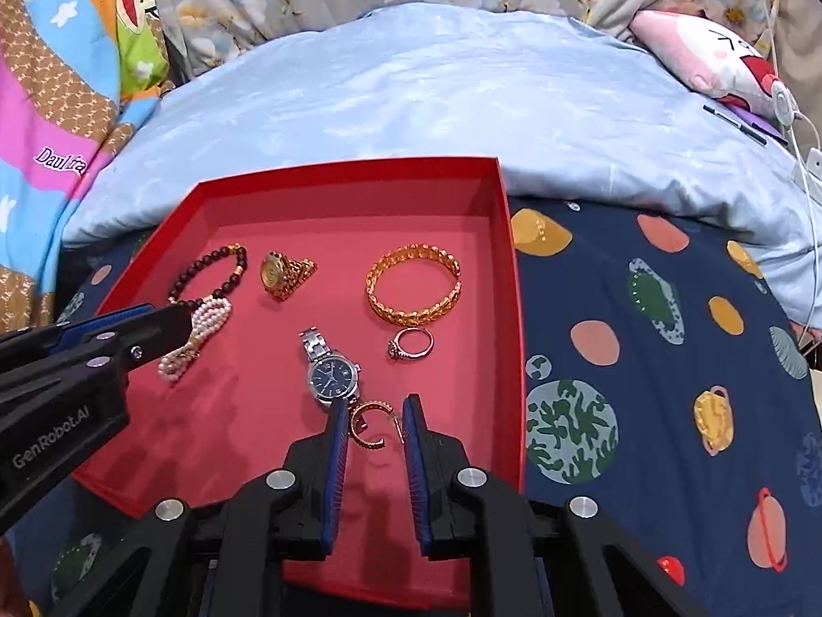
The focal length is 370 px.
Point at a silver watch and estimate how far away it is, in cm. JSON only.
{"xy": [332, 374], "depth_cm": 16.6}
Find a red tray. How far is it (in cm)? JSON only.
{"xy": [194, 440], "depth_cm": 17.4}
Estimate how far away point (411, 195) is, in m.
0.247
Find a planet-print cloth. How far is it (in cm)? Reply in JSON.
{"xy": [671, 403], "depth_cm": 14.0}
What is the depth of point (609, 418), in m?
0.145
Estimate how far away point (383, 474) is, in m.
0.152
